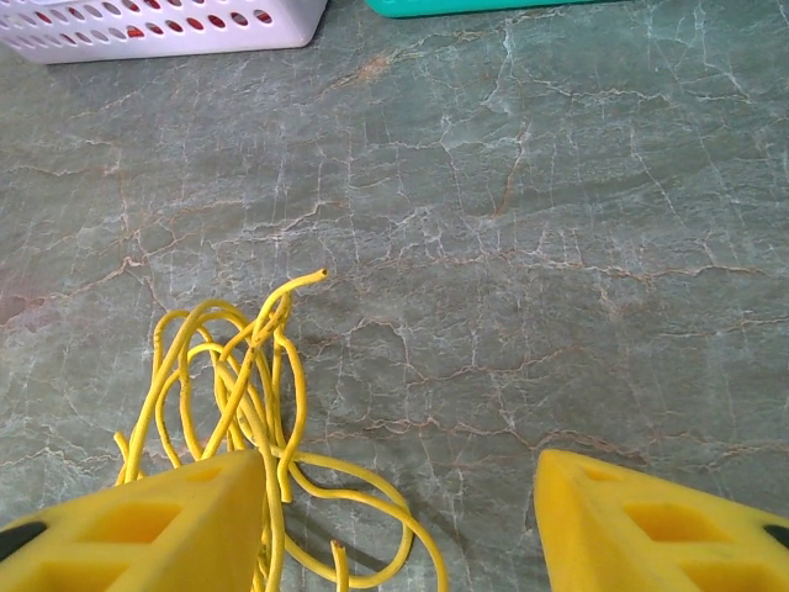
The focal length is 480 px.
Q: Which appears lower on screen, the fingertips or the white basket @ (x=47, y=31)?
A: In the 2D image, the fingertips appear lower than the white basket @ (x=47, y=31).
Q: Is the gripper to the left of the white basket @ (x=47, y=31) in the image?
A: Nope.
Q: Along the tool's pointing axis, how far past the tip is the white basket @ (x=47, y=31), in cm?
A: Roughly 25.3 centimeters ahead of the tips.
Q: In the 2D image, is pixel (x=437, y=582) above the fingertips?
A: Nope.
